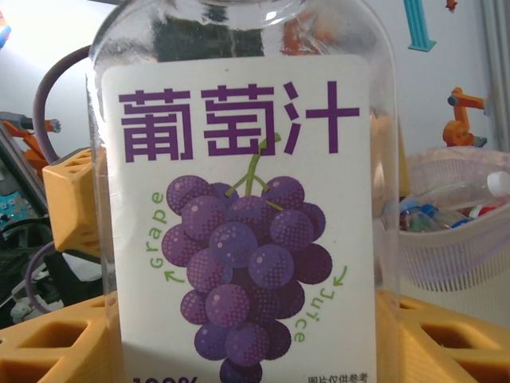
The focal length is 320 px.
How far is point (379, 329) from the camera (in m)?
0.064
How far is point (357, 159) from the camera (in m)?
0.060
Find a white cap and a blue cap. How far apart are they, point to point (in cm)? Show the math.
White cap: at (498, 179), depth ≈ 47.4 cm
Blue cap: at (411, 205), depth ≈ 50.7 cm
Difference in the image plane ≈ 12.4 cm
Depth difference = 50.7 − 47.4 = 3.3 cm
Straight-line distance = √(difference in the image plane² + depth difference²) = √(12.4² + 3.3²) = 12.8 cm
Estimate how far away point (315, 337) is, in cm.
6.1
